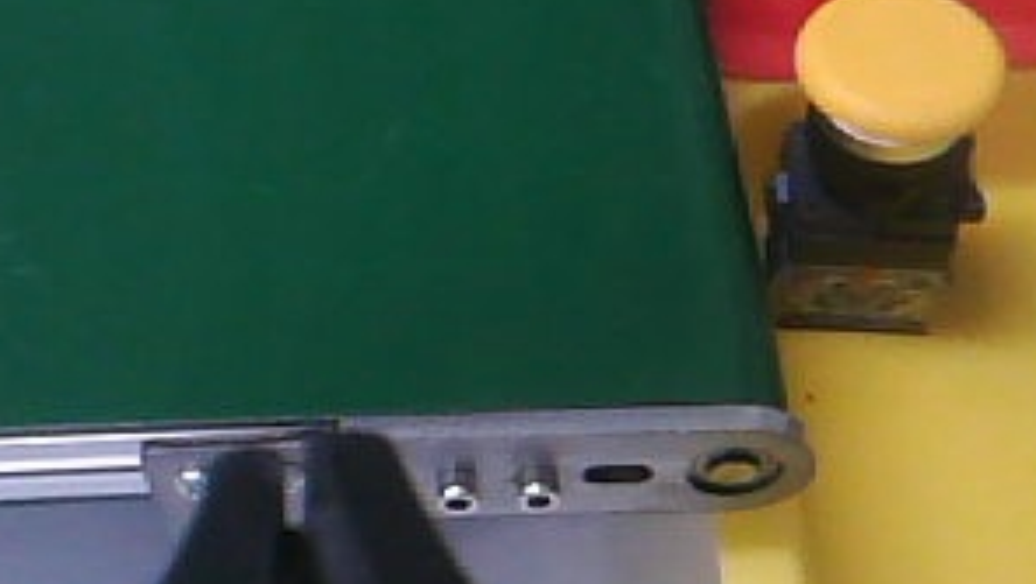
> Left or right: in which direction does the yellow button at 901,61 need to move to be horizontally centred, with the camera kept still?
Left.
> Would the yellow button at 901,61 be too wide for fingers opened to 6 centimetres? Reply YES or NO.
NO.
